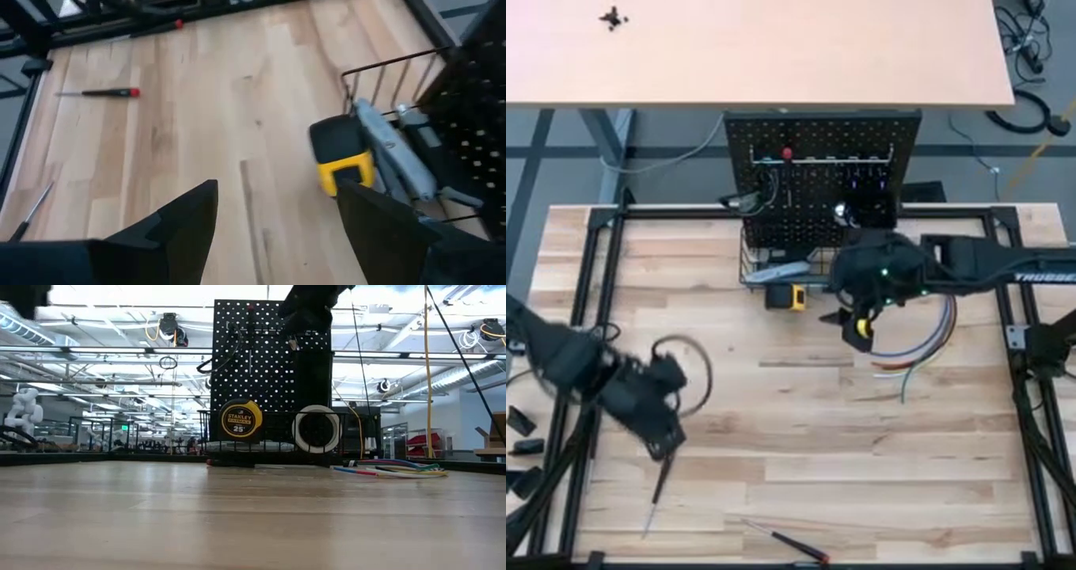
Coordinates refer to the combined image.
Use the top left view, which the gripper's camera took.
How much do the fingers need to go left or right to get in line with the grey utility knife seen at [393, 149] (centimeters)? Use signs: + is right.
15.4

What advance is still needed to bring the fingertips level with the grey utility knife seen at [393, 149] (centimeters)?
18.5

